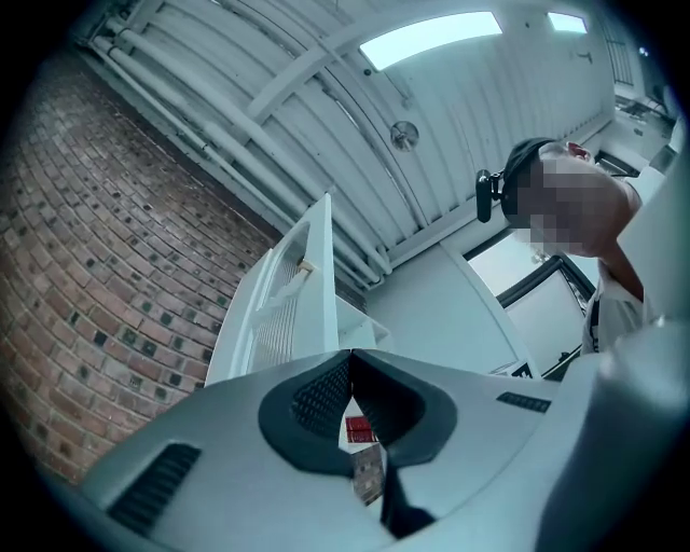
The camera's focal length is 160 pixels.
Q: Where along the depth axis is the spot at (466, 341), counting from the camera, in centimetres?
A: I'd say 101.5 centimetres.
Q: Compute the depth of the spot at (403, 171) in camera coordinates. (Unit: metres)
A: Roughly 1.328 metres.
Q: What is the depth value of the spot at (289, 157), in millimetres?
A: About 876 millimetres from the camera.
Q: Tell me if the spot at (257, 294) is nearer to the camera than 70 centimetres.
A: yes
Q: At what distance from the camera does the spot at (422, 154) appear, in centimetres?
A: I'd estimate 121.3 centimetres.
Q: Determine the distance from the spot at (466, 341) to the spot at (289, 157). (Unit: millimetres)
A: Approximately 1786 millimetres.
